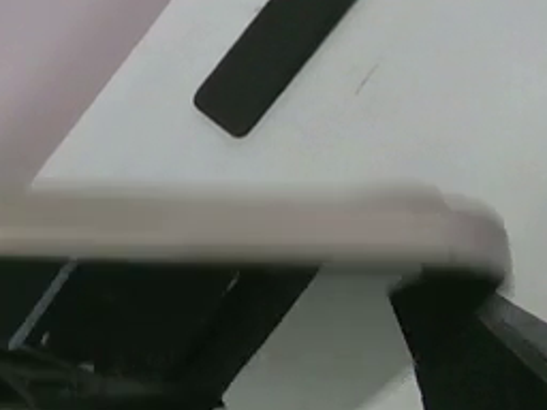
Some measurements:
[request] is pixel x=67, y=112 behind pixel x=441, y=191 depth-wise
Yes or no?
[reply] Yes.
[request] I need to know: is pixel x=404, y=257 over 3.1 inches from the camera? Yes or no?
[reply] Yes.
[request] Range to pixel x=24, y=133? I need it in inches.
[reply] 30.8 inches.
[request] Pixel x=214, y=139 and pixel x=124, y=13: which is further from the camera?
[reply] Pixel x=124, y=13.
